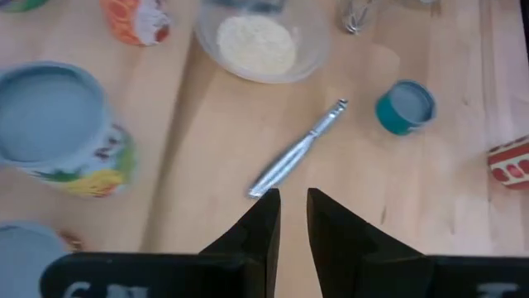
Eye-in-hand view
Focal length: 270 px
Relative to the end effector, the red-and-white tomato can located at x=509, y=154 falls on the right.
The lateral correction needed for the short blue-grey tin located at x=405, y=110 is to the right.
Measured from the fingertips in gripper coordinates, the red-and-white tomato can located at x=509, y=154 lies 29.7 cm right, 6.2 cm down and 21.9 cm forward.
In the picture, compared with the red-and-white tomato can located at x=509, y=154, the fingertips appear lower.
